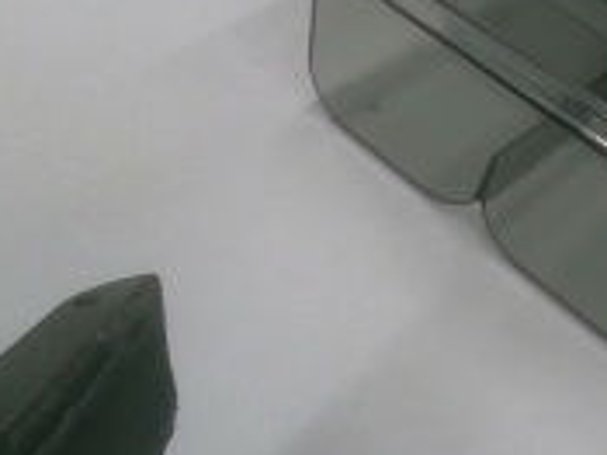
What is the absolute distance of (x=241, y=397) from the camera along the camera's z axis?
156 millimetres

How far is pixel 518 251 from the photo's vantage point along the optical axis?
17.7 cm

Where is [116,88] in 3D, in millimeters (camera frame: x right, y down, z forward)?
(-49, -37, 210)

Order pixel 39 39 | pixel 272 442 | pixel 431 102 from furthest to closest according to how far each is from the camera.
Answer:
pixel 39 39
pixel 431 102
pixel 272 442

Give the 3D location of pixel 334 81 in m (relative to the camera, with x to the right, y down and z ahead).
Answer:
(0.009, -0.038, 0.198)

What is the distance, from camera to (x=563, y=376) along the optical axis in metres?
0.16

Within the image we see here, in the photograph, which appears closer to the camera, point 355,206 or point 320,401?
point 320,401

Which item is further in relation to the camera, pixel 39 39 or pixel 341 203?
pixel 39 39

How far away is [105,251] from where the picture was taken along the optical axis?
17.6 centimetres

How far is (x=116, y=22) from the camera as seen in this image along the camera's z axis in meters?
0.23

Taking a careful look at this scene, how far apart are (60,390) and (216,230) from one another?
0.11 metres

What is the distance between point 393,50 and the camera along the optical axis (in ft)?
0.57

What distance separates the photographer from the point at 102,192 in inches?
7.35

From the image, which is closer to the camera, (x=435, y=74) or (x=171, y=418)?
(x=171, y=418)

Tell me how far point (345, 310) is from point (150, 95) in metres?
0.08

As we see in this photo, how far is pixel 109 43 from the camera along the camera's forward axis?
0.724 ft

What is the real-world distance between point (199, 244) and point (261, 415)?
45mm

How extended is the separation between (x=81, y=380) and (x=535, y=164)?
0.11 m

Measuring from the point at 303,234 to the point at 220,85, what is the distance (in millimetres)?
56

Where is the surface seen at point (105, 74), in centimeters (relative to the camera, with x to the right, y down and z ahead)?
(-5.2, -4.1, 21.2)

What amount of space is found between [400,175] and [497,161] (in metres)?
0.04

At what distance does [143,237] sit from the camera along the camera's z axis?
179mm

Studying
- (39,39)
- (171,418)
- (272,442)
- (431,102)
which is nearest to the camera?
(171,418)
